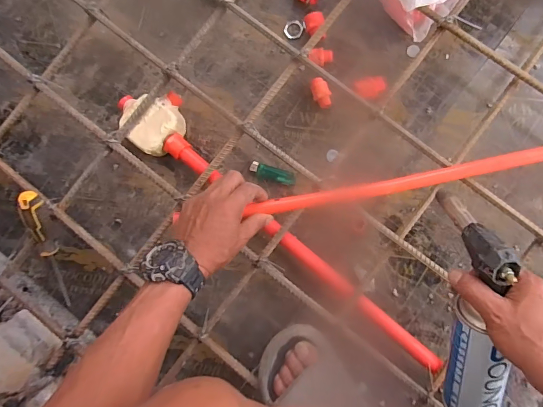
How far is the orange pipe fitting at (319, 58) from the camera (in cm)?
64.2
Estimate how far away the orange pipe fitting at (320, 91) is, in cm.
63.9
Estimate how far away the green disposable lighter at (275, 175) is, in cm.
64.4
